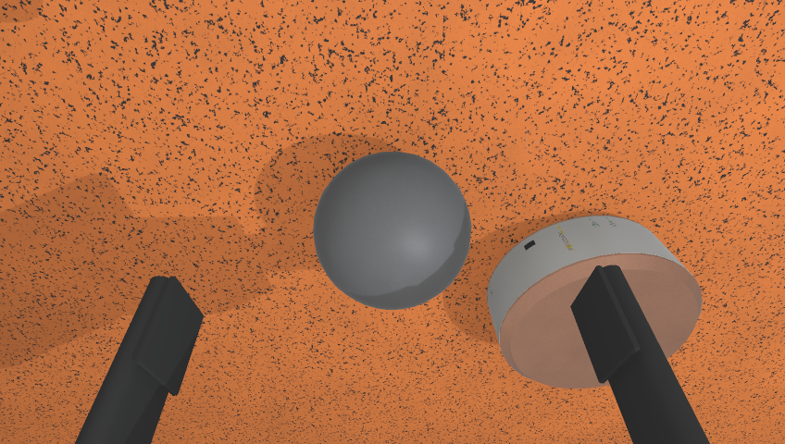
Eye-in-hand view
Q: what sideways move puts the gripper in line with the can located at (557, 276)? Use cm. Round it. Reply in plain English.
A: Roughly 7 cm right for the can located at (557, 276).
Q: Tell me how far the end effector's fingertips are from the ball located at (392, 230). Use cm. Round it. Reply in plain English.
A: About 2 cm from the ball located at (392, 230).
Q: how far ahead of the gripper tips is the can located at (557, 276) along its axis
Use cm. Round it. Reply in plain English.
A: Still 3 cm.
